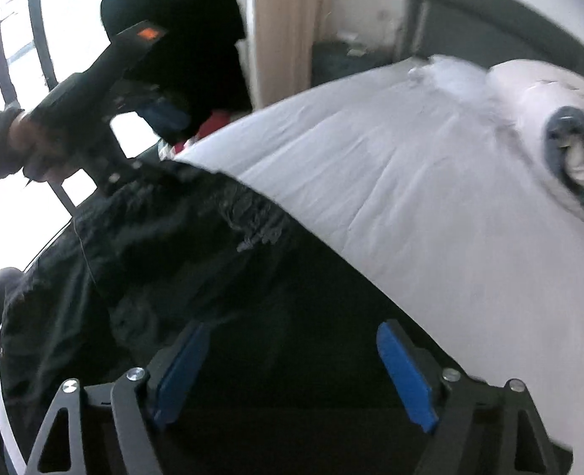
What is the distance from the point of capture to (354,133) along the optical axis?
42.0cm

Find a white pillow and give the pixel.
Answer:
[543, 99]

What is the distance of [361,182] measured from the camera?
0.325 m

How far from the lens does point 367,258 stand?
24.7 centimetres

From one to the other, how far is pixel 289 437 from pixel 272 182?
0.277m

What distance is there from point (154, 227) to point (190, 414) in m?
0.198

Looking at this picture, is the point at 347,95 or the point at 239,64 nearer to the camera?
the point at 347,95

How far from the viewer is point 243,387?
16.7 cm

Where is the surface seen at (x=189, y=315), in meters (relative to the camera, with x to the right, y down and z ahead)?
(-0.088, 0.066, 0.204)

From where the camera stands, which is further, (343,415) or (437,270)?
(437,270)

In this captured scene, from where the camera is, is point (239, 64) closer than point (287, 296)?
No

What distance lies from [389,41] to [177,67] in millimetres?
1301

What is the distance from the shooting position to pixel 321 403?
0.160m

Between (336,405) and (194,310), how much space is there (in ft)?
0.460

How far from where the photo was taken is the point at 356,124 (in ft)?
1.462

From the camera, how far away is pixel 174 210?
27.8 cm

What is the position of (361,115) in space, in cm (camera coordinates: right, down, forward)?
(14.2, -24.9, 47.5)

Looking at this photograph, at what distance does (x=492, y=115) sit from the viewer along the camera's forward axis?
0.611 m
